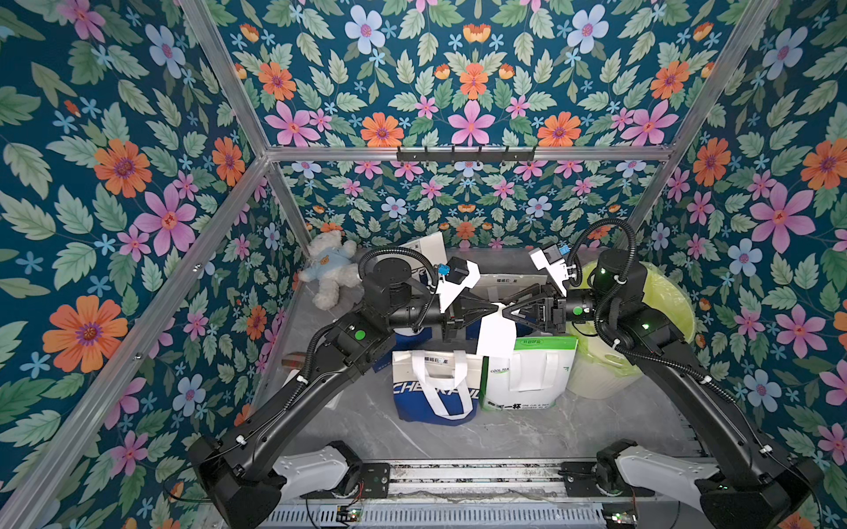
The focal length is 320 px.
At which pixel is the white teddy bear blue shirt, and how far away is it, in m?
(329, 263), 1.071 m
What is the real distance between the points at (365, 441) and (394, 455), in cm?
8.2
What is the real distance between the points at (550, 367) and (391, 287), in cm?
44.9
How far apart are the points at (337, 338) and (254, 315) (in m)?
0.62
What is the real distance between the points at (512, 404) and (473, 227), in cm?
62.9
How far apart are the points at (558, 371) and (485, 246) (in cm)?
63.8
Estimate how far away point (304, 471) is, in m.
0.53
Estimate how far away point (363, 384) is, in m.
0.91
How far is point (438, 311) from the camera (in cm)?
52.5
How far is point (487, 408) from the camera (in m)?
0.84
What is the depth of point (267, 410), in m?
0.42
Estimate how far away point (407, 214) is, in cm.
114.6
